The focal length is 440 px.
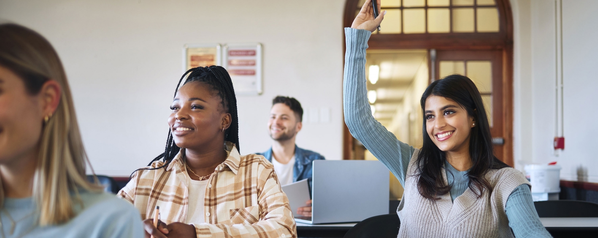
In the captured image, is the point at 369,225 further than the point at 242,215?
Yes

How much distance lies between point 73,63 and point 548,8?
4442mm

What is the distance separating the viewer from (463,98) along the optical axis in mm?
1537

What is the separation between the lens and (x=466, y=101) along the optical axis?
1.54 metres

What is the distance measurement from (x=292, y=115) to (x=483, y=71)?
2175 millimetres

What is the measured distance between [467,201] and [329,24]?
3042 mm

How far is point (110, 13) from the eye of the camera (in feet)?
14.5

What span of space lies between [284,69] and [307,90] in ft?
0.99

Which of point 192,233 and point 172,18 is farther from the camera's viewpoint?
point 172,18

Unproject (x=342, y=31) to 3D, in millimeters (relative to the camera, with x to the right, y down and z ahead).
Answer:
(413, -836, 4195)

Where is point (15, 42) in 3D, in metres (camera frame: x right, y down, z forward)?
(-0.45, -0.12, 0.70)

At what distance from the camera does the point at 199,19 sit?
170 inches

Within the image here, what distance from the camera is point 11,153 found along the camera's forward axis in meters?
0.69

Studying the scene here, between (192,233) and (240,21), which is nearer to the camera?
(192,233)

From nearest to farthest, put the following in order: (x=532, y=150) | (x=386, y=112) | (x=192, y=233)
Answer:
(x=192, y=233), (x=532, y=150), (x=386, y=112)

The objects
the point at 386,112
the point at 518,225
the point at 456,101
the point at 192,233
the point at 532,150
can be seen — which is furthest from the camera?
the point at 386,112

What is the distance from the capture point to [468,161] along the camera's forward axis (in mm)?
1562

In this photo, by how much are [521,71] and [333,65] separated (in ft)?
5.73

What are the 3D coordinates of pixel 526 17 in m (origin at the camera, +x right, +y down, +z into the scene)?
(2.12, -0.94, 4.10)

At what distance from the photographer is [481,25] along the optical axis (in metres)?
4.21

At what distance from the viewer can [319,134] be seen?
13.8ft

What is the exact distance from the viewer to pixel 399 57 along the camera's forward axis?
5551 millimetres

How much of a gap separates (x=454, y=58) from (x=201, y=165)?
135 inches
